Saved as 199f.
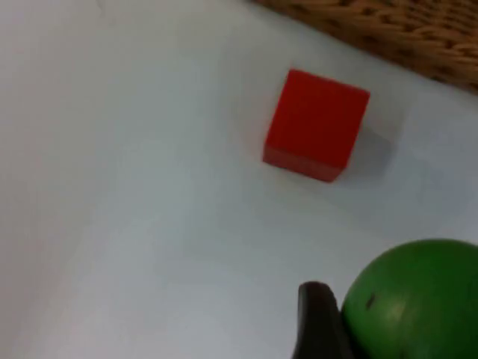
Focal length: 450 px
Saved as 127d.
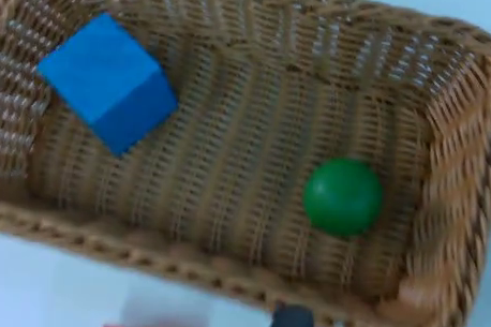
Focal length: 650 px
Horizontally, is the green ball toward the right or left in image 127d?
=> Right
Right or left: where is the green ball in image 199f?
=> Right
